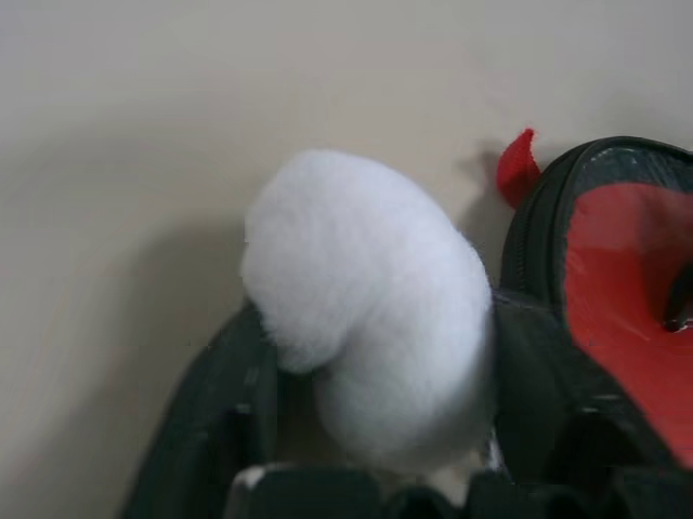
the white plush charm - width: 0.045 metres
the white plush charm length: 0.067 metres
